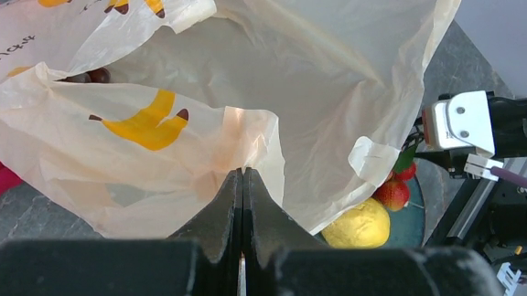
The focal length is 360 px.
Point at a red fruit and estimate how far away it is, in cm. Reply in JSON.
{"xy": [392, 195], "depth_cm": 42.1}
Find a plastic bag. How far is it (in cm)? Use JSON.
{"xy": [338, 26], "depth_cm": 33.7}
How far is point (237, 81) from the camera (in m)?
0.437
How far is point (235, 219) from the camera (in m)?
0.096
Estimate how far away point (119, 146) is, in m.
0.193
